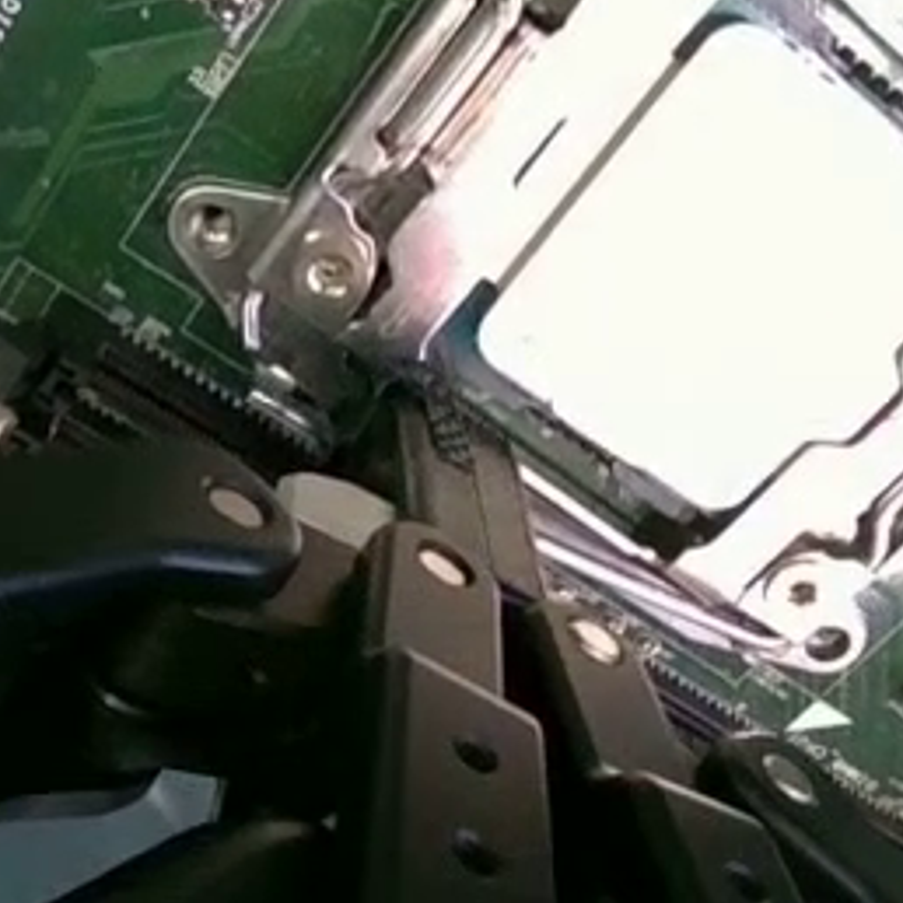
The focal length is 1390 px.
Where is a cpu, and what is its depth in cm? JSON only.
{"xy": [757, 253], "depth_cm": 14.5}
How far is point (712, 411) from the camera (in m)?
0.155
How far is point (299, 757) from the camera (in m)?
0.110
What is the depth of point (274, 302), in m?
0.153
